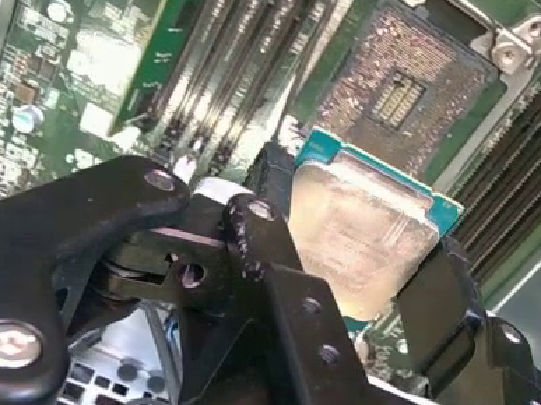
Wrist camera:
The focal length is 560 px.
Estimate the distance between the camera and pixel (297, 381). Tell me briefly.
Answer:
About 0.069 metres.
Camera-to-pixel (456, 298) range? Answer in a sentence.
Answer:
It's 0.127 metres away.
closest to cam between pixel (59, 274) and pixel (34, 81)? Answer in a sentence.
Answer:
Pretty sure it's pixel (59, 274).
